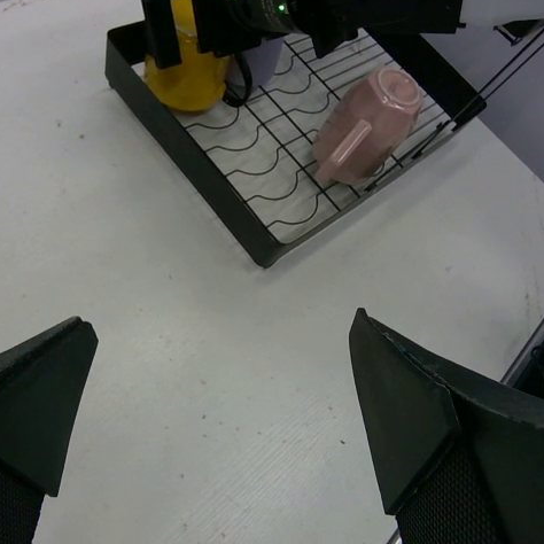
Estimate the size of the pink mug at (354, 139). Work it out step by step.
Physical span ≈ 13.4 cm
Endpoints: (318, 180), (410, 77)
Span in the image = sqrt((410 - 318)^2 + (180 - 77)^2) = 138 px
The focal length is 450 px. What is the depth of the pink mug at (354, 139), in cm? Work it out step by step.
Depth = focal length * physical span / span in the image = 450 * 13.4 / 138 = 43.7 cm
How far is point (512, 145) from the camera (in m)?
0.717
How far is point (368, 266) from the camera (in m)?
0.508
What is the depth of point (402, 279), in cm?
51.4
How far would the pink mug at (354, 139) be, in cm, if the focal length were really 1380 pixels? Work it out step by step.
Depth = focal length * physical span / span in the image = 1380 * 13.4 / 138 = 134.0 cm
